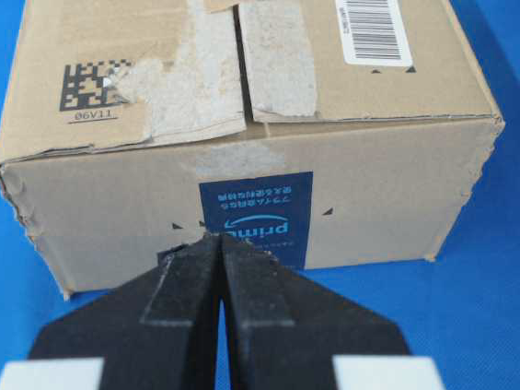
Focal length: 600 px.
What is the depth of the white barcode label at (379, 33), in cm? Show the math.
True size ≈ 2.9 cm
Edges: (340, 33), (405, 33)
Size in the image = 405 - 340 = 65 px
Distance = focal length * true size / size in the image = 600 * 2.9 / 65 = 26.8 cm
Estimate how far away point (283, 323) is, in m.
0.10
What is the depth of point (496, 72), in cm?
40.2
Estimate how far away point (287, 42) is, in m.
0.27
